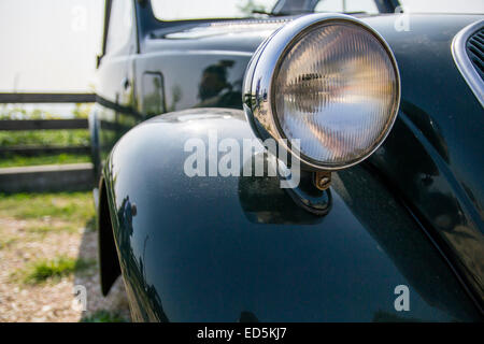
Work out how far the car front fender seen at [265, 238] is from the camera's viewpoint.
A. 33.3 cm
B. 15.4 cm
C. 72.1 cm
C
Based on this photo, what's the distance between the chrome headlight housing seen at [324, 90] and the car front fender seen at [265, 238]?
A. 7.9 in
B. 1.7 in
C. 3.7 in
A
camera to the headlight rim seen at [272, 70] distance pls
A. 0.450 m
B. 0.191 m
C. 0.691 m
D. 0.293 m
C
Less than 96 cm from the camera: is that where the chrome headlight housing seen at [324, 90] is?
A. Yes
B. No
A
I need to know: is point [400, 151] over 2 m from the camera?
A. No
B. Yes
A
